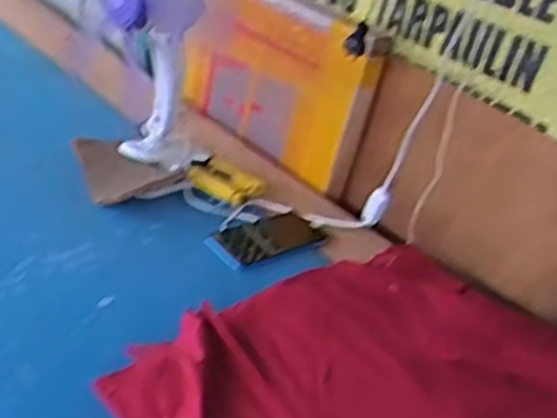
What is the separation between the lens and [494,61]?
1124 mm

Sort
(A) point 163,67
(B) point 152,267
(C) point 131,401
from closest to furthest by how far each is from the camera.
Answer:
(C) point 131,401 < (B) point 152,267 < (A) point 163,67

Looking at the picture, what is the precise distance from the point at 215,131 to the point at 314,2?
254 mm

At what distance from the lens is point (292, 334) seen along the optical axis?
906 millimetres

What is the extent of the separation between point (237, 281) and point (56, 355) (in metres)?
0.258

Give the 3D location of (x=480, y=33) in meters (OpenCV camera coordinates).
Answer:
(0.255, -0.225, 1.110)

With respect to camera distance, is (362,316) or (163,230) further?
(163,230)

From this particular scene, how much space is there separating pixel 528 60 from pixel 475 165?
0.146 meters

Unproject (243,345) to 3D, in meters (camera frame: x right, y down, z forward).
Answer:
(-0.038, 0.147, 0.877)

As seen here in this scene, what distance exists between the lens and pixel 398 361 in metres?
0.916

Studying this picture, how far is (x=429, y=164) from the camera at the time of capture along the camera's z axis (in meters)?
1.148

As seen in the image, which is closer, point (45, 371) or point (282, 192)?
point (45, 371)

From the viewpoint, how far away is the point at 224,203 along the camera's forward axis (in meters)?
1.141

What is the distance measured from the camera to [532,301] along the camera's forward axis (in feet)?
3.815

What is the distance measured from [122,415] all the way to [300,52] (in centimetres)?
72.3

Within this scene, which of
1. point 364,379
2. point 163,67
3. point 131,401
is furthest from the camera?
point 163,67

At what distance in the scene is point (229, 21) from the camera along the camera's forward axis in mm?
1356

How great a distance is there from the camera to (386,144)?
127.5 centimetres

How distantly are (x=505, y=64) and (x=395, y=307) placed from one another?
1.209ft

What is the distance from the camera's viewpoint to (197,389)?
773 millimetres

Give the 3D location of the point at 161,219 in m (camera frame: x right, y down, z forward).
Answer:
(-0.158, 0.014, 1.090)

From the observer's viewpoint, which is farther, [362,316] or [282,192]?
[282,192]

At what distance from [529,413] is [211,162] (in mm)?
554
